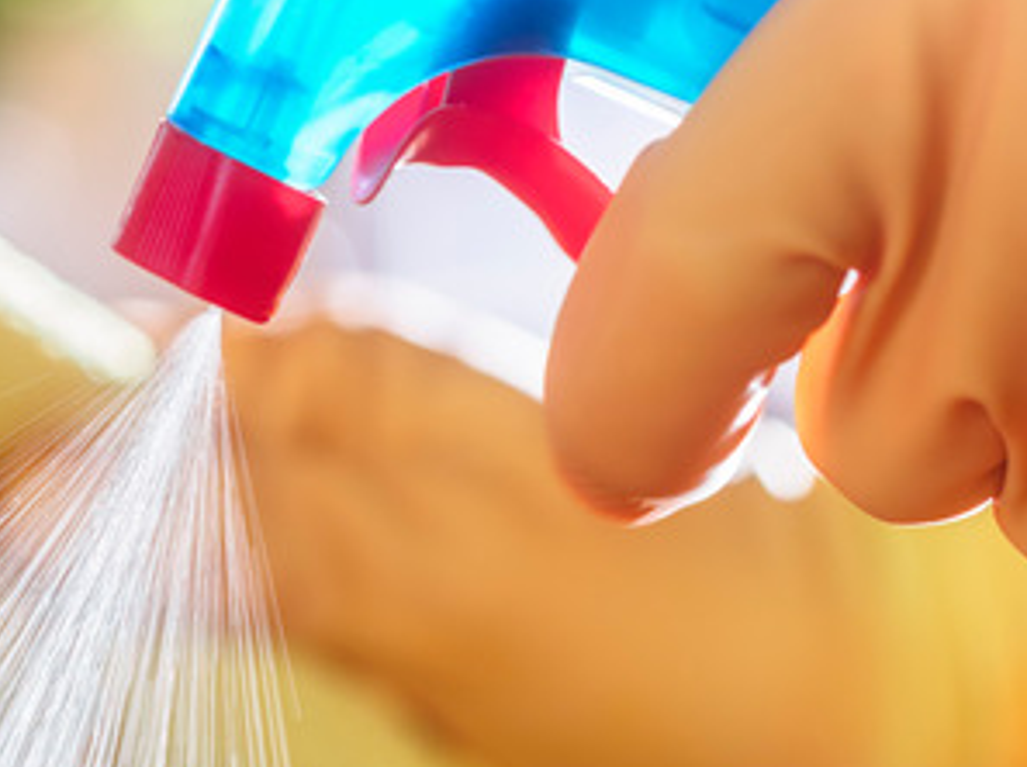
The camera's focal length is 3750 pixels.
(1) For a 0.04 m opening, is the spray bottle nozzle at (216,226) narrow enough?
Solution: Yes
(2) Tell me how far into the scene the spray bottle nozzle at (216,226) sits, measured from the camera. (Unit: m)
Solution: Approx. 0.411 m
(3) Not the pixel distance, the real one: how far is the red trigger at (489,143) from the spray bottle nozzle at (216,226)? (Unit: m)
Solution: Approx. 0.032 m
